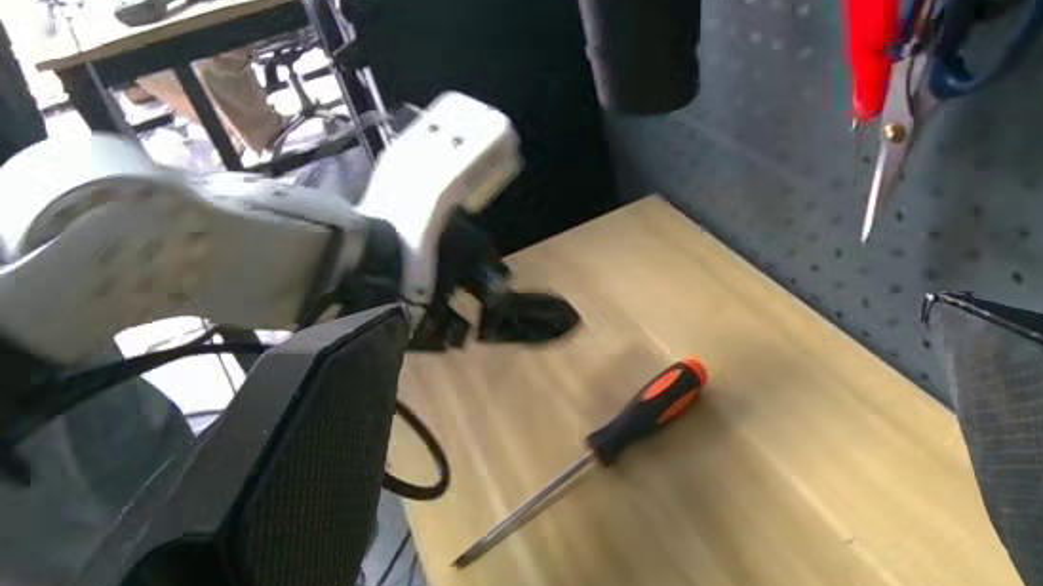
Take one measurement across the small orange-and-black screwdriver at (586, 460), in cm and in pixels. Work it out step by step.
Physical size ≈ 18.0 cm
Opposite edges: (456, 566), (704, 367)
Size in the image = √((704 - 456)² + (566 - 367)²) = 318 px
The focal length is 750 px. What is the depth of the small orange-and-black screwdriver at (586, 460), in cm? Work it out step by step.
Distance from the camera = focal length × physical size / size in the image = 750 × 18.0 / 318 = 42.5 cm
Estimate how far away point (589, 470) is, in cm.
43.1
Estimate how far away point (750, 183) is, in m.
0.559
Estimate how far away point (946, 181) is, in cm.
37.3
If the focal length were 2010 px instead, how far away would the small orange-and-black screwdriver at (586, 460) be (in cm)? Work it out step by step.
Distance from the camera = focal length × physical size / size in the image = 2010 × 18.0 / 318 = 113.8 cm
